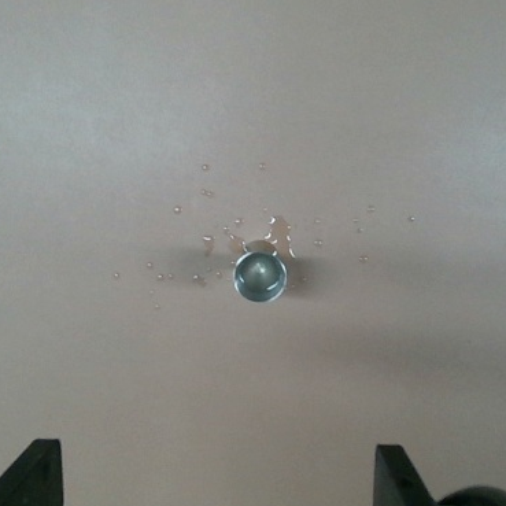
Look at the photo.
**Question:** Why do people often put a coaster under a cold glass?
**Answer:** A coaster catches the condensation so it doesn't leave a mark on the table.

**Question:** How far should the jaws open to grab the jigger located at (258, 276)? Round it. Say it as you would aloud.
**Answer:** Five centimetres

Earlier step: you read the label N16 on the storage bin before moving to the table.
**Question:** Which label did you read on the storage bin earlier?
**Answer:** The label on the storage bin was N16.

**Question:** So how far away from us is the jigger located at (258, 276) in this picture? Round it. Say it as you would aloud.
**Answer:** Forty-eight centimetres

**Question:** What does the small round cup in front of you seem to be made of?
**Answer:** Shiny metal

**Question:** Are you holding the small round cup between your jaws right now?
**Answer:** No, it isn't held.

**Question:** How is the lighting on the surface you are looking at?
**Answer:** It is soft and somewhat dim, with pale glare toward the upper sides and faint shadows near the middle.

